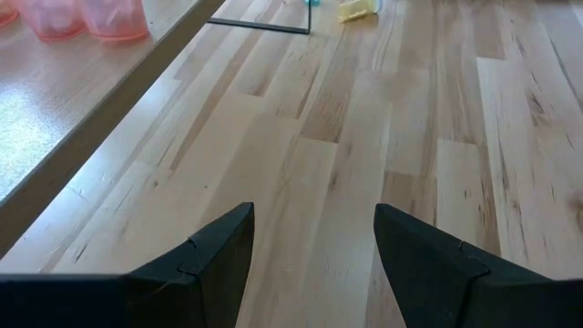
Tell the distance of the fingers tips to the pink bottle near <114, 17>. Report lengths in cm.
11.5 centimetres
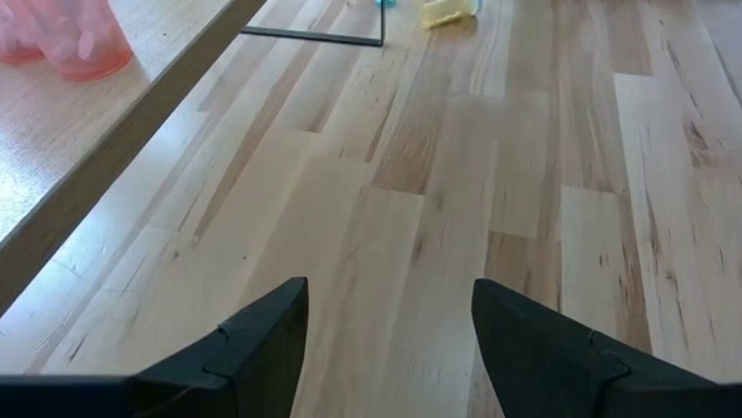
Tell the distance of the fingers tips to the pink-filled bottle near <72, 25>. Report lengths in cm.
11.5 centimetres
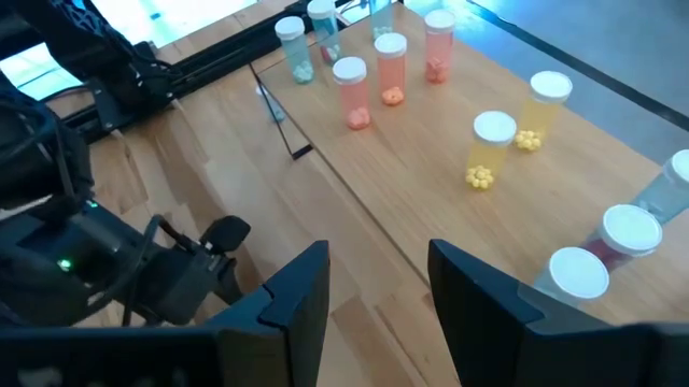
Tell the distance of the fingers tips to the white-capped pink bottle near <438, 19>. Report lengths in cm.
25.4 centimetres
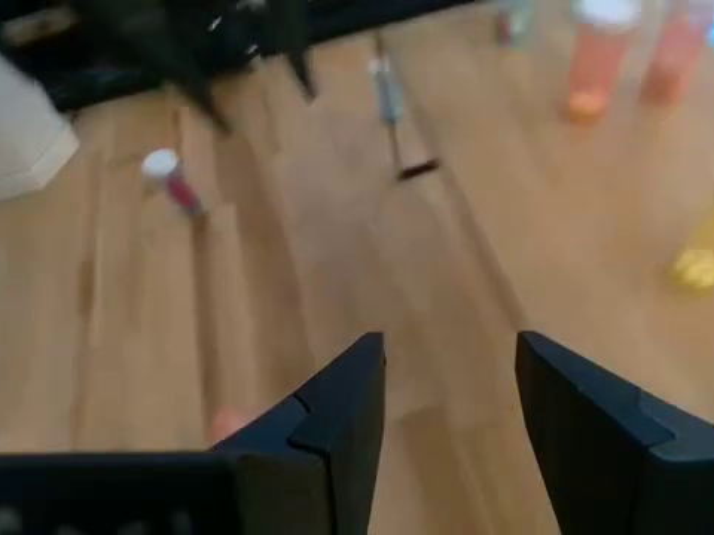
Tell the distance of the fingers tips to the pink bottle near <662, 69>. Report lengths in cm.
24.1 centimetres
